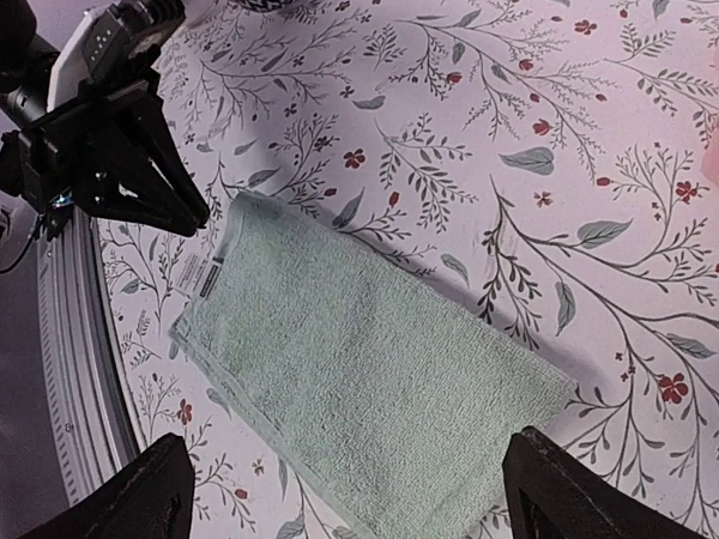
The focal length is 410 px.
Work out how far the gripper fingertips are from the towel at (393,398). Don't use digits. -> five inches
